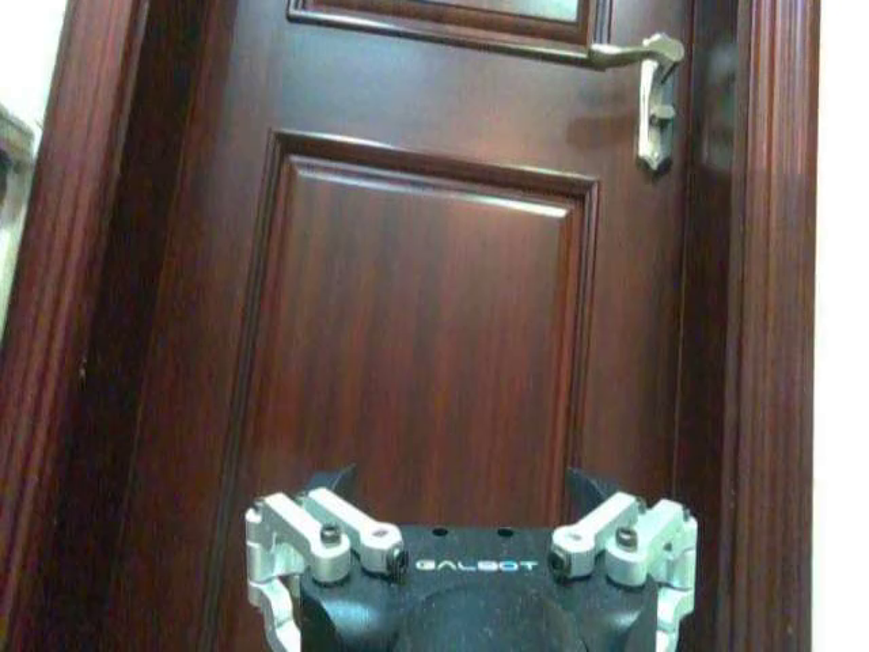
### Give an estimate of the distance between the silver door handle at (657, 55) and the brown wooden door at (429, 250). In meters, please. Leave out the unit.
0.346

